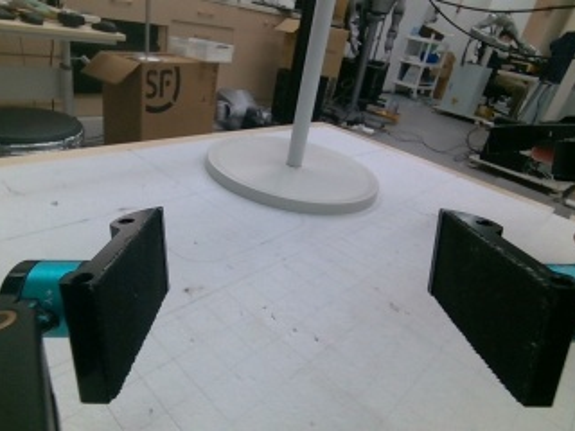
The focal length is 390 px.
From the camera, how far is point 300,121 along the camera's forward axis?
450 millimetres

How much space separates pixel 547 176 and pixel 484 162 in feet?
1.40

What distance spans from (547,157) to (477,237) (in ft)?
1.07

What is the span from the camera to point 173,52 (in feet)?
6.58

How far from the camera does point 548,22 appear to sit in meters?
4.80

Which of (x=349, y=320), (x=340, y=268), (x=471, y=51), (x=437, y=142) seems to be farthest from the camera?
(x=471, y=51)

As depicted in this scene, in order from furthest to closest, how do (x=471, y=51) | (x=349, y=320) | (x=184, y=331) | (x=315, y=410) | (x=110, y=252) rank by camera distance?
(x=471, y=51) > (x=349, y=320) > (x=184, y=331) > (x=315, y=410) > (x=110, y=252)

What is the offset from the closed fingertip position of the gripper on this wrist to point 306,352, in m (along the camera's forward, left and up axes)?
(0.118, -0.009, -0.074)

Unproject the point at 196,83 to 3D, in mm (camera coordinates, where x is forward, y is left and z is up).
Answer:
(1939, 459, 666)

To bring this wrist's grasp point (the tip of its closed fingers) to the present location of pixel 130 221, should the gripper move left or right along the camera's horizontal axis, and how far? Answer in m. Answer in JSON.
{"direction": "left", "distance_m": 0.040}

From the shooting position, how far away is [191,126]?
2.02 m

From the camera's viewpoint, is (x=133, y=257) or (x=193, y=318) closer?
(x=133, y=257)

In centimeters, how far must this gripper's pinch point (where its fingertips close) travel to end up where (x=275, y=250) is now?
21.2

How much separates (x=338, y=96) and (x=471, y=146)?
4.138 feet

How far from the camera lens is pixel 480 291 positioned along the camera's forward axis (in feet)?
0.28

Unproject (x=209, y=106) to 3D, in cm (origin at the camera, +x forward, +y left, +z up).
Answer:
(208.2, 42.4, 58.7)

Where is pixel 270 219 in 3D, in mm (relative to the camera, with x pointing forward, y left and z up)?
(369, 17, -4)

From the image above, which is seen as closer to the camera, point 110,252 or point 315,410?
point 110,252

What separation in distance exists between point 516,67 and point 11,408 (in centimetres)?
580.6

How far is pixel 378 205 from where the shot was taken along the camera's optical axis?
451 mm

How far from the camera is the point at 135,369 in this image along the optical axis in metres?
0.20

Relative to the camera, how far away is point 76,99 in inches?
94.78

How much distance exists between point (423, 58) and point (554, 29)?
1.44 m

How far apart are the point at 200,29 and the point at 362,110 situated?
6.295 feet

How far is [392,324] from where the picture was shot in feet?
0.89

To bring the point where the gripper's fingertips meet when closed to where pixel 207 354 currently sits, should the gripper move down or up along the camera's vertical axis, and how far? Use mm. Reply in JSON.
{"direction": "down", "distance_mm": 71}

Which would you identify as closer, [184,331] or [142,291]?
[142,291]
